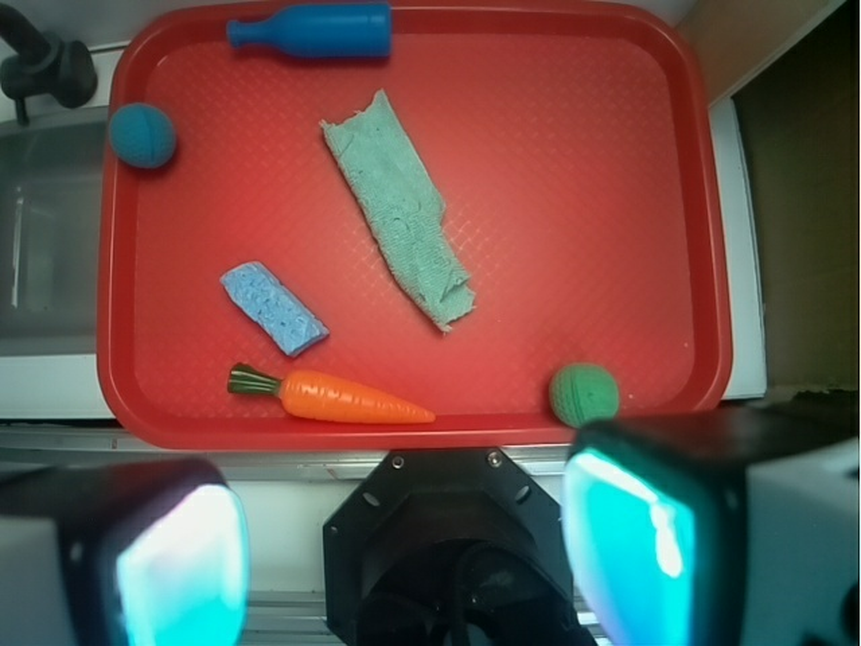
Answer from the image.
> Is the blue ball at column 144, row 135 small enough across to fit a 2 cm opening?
Nope.
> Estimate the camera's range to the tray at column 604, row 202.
30.6 cm.
